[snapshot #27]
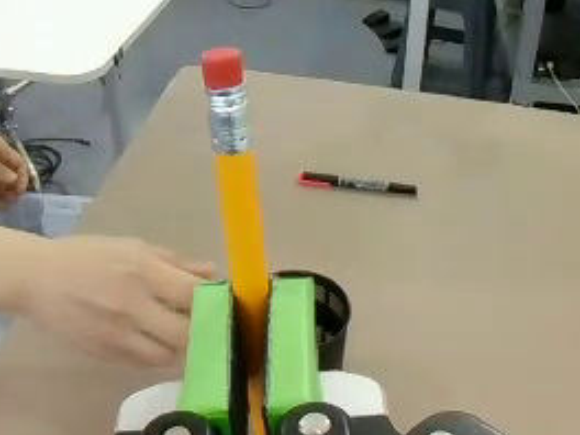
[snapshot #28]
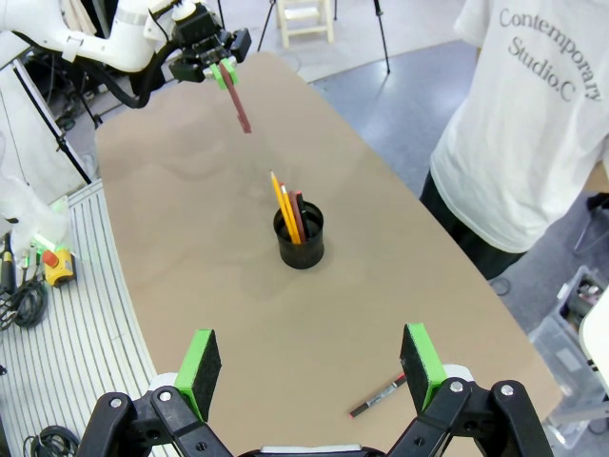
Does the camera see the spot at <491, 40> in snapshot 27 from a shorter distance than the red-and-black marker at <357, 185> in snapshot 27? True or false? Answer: False
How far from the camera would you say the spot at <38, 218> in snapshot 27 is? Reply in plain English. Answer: Estimated at 2.10 metres.
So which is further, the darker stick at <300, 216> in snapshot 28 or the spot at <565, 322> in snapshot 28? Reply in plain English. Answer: The spot at <565, 322> in snapshot 28 is deeper.
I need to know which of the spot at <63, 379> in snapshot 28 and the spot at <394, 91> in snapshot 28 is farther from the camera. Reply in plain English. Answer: The spot at <394, 91> in snapshot 28 is further.
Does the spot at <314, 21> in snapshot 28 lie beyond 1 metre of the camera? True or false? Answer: True
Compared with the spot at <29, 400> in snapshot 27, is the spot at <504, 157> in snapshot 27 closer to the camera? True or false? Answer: False
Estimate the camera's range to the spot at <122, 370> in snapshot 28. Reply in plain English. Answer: 0.67 metres.
